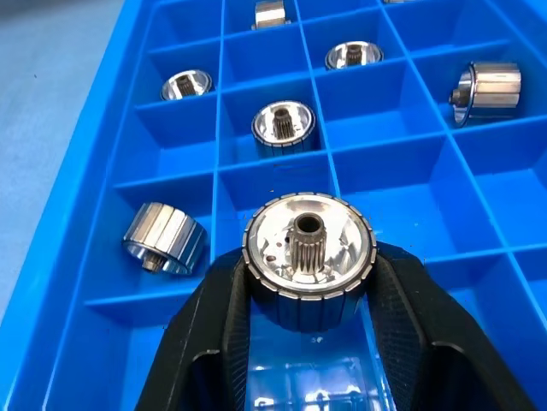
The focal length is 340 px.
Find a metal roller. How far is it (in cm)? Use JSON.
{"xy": [310, 244], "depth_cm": 8.7}
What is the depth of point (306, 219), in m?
0.094
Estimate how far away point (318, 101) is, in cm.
16.9
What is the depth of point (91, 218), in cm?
13.0
